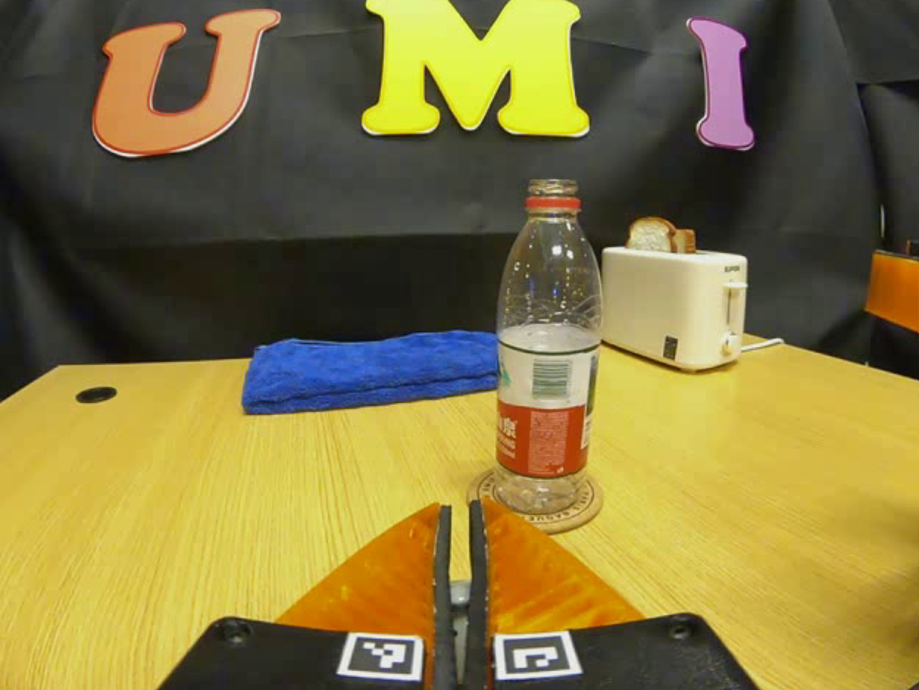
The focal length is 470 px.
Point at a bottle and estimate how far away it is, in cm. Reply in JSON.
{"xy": [552, 272], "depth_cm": 23.8}
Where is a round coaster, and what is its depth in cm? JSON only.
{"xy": [584, 508], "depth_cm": 27.3}
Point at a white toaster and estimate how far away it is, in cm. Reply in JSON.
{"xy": [669, 290], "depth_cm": 53.0}
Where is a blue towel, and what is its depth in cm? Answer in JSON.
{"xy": [310, 375], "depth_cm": 47.0}
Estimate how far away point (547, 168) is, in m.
0.664
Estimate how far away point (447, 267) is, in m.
0.662
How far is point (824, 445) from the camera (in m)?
0.315
